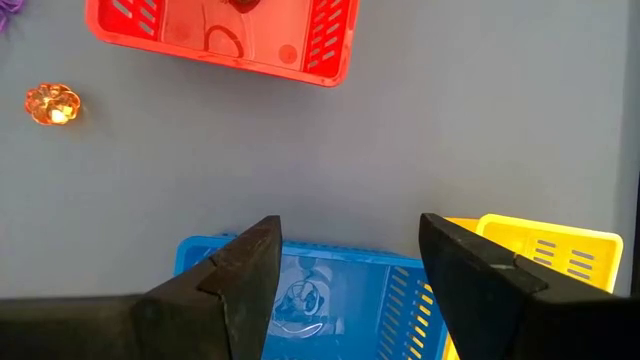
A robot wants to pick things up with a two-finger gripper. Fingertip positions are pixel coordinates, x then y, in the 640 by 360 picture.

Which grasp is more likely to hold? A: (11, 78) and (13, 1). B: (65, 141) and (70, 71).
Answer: B

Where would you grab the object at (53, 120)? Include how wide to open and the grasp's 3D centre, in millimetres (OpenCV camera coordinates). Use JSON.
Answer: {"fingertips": [[26, 88], [90, 124]], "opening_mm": 35, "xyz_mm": [-143, -39, 178]}

